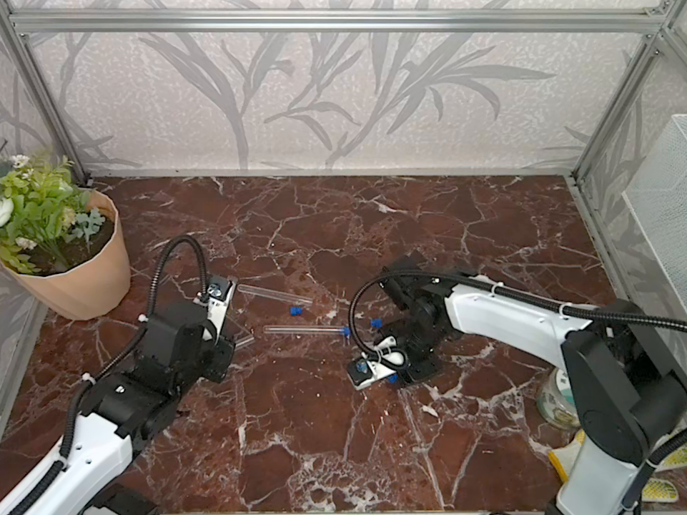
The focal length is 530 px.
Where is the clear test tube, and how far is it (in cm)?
(282, 330), 97.2 cm
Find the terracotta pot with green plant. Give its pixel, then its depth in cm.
(64, 245), 95.3 cm
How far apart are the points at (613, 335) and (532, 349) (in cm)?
8.0
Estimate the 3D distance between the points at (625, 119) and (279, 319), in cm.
83.6
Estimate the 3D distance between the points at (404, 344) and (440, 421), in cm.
18.2
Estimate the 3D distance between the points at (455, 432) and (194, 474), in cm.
42.3
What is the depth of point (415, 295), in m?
0.710
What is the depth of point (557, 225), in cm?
113.8
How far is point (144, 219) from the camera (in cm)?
115.2
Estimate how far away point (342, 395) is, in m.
0.896
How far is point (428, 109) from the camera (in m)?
1.147
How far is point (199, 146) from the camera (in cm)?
121.1
